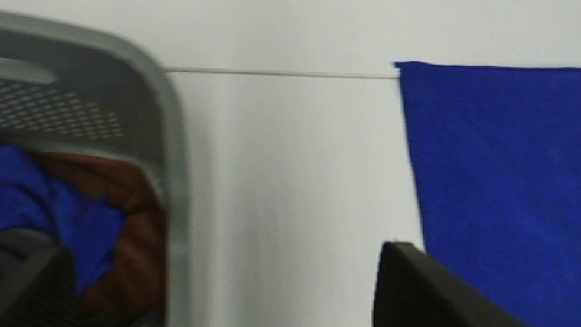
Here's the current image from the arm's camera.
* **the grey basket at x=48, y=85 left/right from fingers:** 9.9 centimeters left.
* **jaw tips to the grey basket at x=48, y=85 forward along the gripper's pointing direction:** 23.4 centimeters.
